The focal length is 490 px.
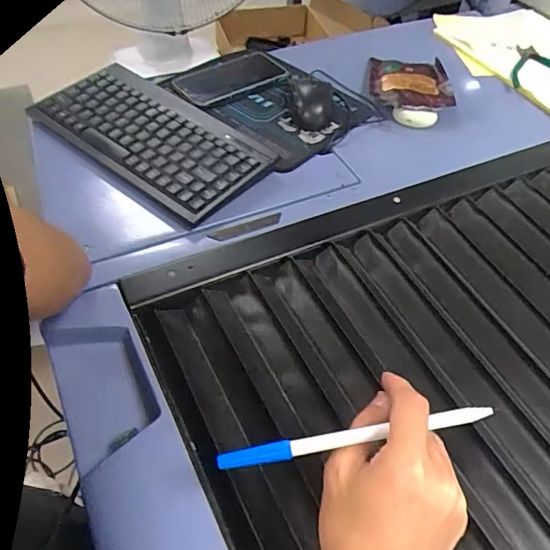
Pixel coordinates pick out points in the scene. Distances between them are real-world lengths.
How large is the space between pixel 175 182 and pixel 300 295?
186mm

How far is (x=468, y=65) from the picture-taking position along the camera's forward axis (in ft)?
2.649

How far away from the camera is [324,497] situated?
0.297m

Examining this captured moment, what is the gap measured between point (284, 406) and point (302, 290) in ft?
0.393

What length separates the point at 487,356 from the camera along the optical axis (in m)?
0.463

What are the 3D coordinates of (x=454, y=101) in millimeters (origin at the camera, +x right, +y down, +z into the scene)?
(264, -255, 725)

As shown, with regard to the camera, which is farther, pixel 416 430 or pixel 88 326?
pixel 88 326

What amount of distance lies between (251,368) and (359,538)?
20.5 cm

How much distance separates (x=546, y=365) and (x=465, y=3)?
758 millimetres

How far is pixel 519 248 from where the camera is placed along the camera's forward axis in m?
0.539

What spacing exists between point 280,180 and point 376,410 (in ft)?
1.116

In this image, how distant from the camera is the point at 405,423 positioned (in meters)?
0.287

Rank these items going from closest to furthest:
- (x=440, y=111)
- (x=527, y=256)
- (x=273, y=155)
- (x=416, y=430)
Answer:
(x=416, y=430), (x=527, y=256), (x=273, y=155), (x=440, y=111)

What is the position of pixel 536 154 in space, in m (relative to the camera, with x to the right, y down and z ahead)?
(0.356, -0.164, 0.670)

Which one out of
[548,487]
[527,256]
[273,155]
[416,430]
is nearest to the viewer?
[416,430]

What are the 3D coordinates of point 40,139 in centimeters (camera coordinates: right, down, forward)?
(-29.0, -16.7, 60.9)

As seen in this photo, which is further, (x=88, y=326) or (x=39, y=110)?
(x=39, y=110)

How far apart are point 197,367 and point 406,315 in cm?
21.0

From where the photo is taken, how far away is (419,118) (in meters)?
0.728

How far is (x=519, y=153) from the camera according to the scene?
66.8 cm

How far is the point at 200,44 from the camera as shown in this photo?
1305 mm

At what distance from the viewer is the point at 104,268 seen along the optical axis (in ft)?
1.599

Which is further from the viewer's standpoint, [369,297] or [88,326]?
[369,297]
